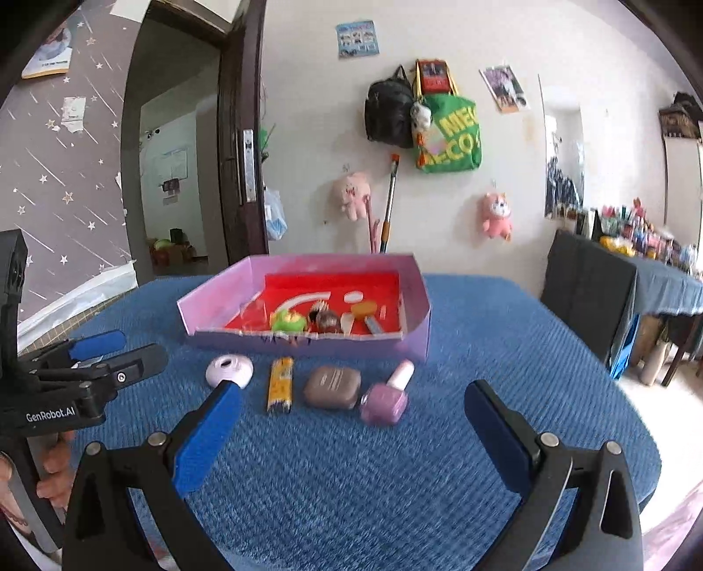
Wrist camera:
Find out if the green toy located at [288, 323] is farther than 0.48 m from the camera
No
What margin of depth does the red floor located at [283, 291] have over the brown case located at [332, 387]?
Roughly 0.25 m
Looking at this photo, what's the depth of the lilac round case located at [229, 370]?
Roughly 0.25 m
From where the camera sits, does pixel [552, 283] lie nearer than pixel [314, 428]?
No
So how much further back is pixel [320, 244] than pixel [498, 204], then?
Roughly 0.32 m
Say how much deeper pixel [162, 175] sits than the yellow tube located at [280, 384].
Roughly 3.13 m
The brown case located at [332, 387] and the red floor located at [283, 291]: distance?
Roughly 0.29 m
